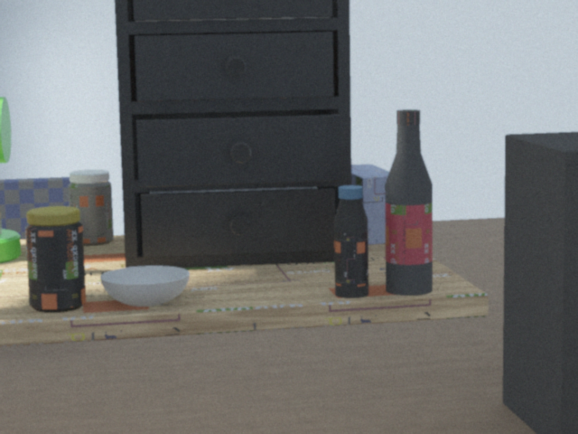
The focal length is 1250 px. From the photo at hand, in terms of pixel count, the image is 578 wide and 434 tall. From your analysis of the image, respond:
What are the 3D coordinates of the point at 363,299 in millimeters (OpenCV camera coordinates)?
(93, 103, 1559)

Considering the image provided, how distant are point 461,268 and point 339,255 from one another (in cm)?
385.1

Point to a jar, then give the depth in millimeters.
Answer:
(93, 204), 1940 millimeters

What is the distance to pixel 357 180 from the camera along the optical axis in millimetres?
1939

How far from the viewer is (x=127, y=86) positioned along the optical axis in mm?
1728

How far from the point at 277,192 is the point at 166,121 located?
199mm

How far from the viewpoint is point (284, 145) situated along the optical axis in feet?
5.512

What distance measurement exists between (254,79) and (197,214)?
20.5 centimetres

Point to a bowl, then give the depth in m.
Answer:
[144,291], 1.513 m

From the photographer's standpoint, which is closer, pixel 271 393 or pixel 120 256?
pixel 120 256

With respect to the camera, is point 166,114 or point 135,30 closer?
point 135,30

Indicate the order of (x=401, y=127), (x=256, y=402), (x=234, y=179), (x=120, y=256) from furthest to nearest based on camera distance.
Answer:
(x=256, y=402) > (x=120, y=256) > (x=234, y=179) > (x=401, y=127)

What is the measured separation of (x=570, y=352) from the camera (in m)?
3.054

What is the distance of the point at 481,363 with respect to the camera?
391.9 centimetres

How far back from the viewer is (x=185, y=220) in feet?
5.754

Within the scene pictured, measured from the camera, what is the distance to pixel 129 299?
1525mm

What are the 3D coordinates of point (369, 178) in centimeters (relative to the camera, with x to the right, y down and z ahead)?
(12.3, -5.9, 190.6)

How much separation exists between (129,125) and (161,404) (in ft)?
6.396

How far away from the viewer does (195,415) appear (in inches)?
136.33
